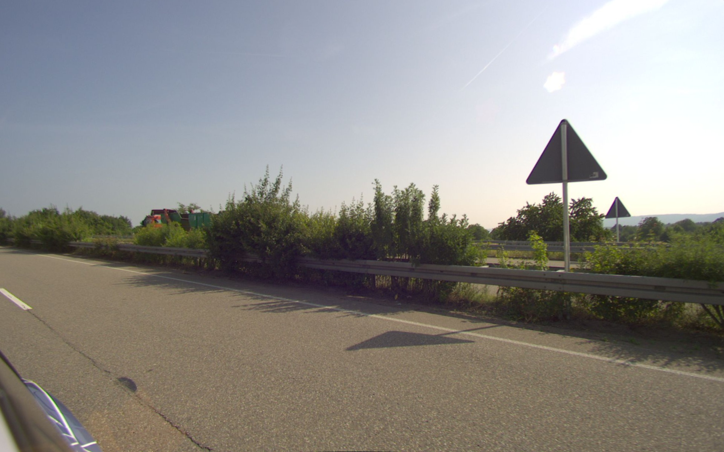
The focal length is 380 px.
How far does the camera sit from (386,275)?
8.54 m

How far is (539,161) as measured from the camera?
6401 mm

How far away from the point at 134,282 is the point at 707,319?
41.3ft

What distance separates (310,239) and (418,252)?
2996mm

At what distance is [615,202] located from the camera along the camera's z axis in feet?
61.0

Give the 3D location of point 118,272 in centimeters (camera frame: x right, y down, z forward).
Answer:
(-881, 171, 1395)

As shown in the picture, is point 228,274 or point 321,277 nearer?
point 321,277

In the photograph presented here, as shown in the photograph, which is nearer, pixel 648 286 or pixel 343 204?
pixel 648 286

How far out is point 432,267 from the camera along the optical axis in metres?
7.34

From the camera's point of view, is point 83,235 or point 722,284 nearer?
point 722,284

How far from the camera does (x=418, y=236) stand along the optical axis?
7790 mm

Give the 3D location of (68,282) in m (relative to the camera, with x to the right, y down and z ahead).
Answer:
(-8.55, 1.67, 11.18)

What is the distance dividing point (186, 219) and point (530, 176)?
29565 millimetres

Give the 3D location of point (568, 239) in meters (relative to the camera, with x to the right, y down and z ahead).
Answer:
(3.44, 0.23, 6.12)

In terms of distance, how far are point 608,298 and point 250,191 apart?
366 inches

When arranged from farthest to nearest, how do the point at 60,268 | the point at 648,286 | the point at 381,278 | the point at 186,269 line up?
the point at 60,268 > the point at 186,269 > the point at 381,278 > the point at 648,286

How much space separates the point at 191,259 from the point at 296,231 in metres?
6.56

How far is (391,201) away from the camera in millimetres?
8309

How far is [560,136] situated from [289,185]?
28.3ft

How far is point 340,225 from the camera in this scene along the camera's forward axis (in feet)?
30.9

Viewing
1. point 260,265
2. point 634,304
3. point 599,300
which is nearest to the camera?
point 634,304

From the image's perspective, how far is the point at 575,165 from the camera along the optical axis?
610 centimetres

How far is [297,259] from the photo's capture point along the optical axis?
1012 centimetres
